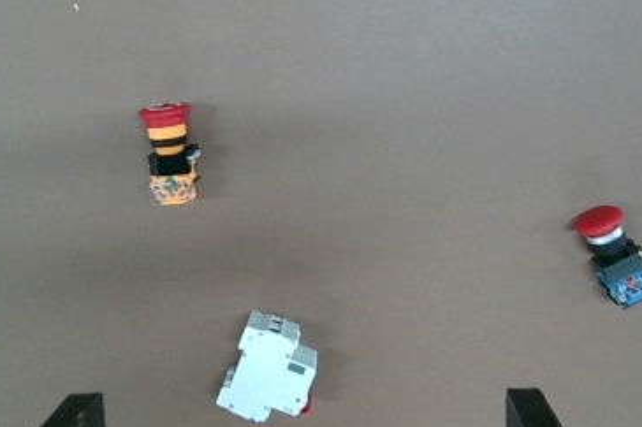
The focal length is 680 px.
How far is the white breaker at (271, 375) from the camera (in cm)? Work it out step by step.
Physical span ~ 8.5 cm
Opposite edges: (254, 421), (292, 323)
Span in the image = sqrt((292 - 254)**2 + (421 - 323)**2) = 105 px
Distance = focal length * physical span / span in the image = 680 * 8.5 / 105 = 55.0 cm
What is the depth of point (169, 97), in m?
0.547
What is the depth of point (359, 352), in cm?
58.2
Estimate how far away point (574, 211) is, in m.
0.563
